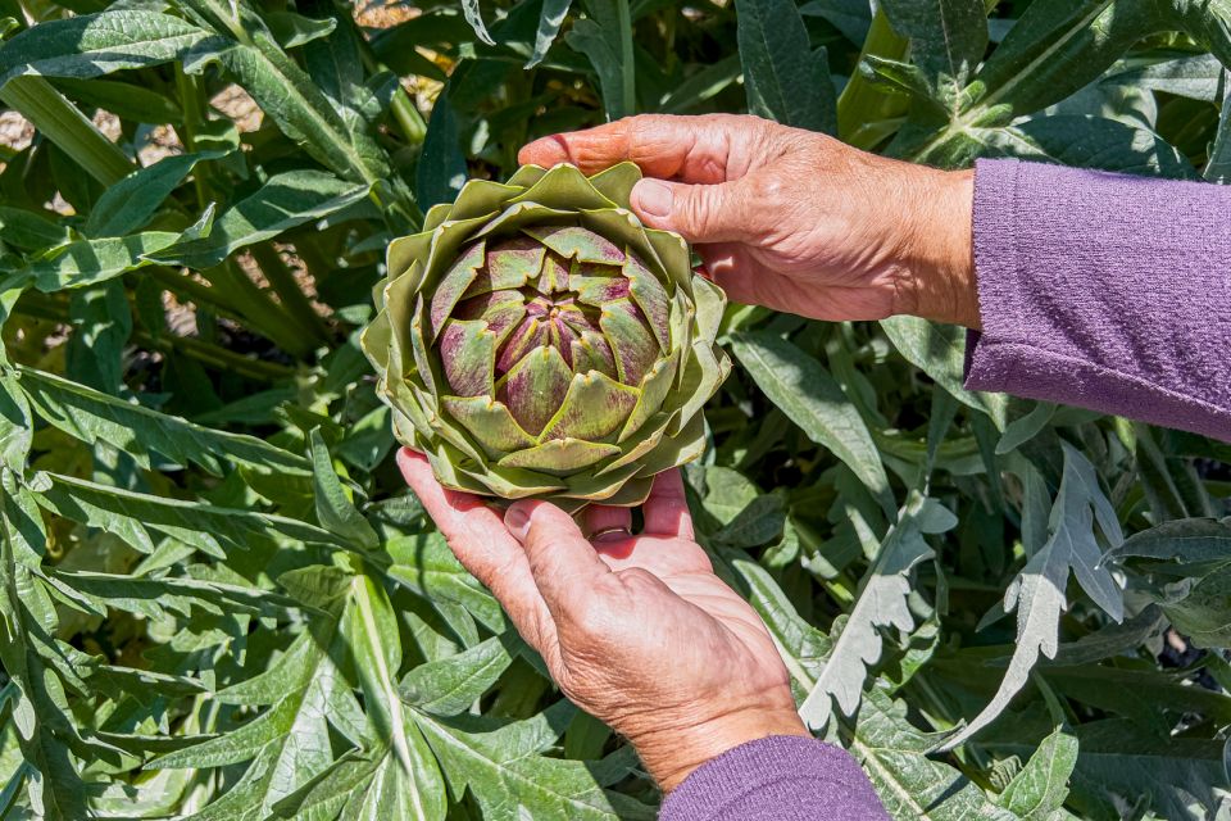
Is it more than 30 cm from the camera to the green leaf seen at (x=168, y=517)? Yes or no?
yes

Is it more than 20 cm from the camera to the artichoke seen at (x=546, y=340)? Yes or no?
yes

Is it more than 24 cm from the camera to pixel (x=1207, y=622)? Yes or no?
yes

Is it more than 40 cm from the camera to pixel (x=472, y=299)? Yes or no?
yes

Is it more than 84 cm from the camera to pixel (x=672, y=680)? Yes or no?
no

